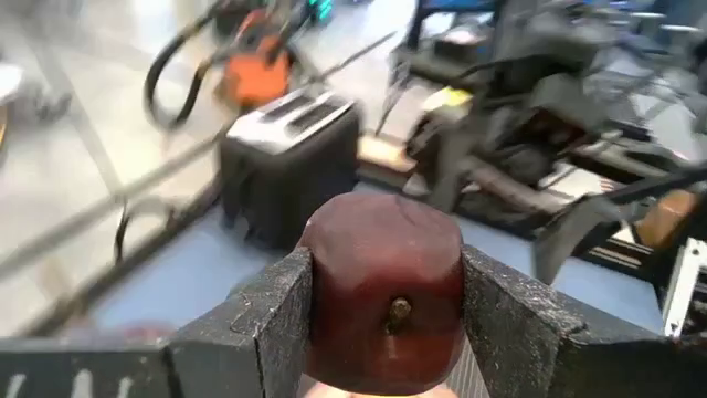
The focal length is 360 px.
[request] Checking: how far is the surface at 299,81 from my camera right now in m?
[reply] 3.00 meters.
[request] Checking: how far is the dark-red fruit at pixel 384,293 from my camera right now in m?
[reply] 0.09 meters.
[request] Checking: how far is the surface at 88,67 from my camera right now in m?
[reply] 2.99 meters.
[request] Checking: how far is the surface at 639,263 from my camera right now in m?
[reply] 0.61 meters.
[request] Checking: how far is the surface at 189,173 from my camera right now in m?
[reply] 2.06 meters.
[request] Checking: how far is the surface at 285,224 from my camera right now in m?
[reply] 0.50 meters.
